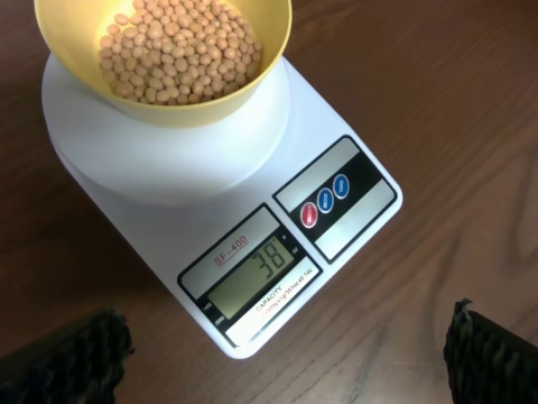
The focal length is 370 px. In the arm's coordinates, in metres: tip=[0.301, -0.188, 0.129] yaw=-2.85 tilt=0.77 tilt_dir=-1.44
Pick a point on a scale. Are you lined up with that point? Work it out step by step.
Scale: at (247, 200)
Going straight down, the gripper lands at: (257, 322)
Error right in the picture ≈ -0.009 m
Error up in the picture ≈ 0.070 m
Picture right, in the arm's axes = (cos(yaw), sin(yaw)) = (cos(-2.85), sin(-2.85)) = (-0.958, -0.287)
Picture up, in the arm's axes = (-sin(yaw), cos(yaw)) = (0.287, -0.958)
Move = error right × picture right + error up × picture up = -0.009 × (-0.958, -0.287) + 0.070 × (0.287, -0.958) = (0.029, -0.064) m
New position = tip + move = (0.301, -0.188) + (0.029, -0.064) = (0.330, -0.252) m
Length of the move = √(0.029² + (-0.064)²) = 0.070 m
Lined up (within 0.02 m)? 0.070 ≥ 0.02, so no
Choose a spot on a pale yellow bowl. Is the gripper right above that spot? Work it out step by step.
Pale yellow bowl: at (75, 20)
Going straight down, the gripper lands at: (257, 322)
Error right in the picture ≈ -0.102 m
Error up in the picture ≈ 0.145 m
Picture right, in the arm's axes = (cos(yaw), sin(yaw)) = (cos(-2.85), sin(-2.85)) = (-0.958, -0.287)
Picture up, in the arm's axes = (-sin(yaw), cos(yaw)) = (0.287, -0.958)
Move = error right × picture right + error up × picture up = -0.102 × (-0.958, -0.287) + 0.145 × (0.287, -0.958) = (0.139, -0.110) m
New position = tip + move = (0.301, -0.188) + (0.139, -0.110) = (0.440, -0.298) m
Length of the move = √(0.139² + (-0.110)²) = 0.177 m
Lined up (within 0.02 m)? 0.177 ≥ 0.02, so no
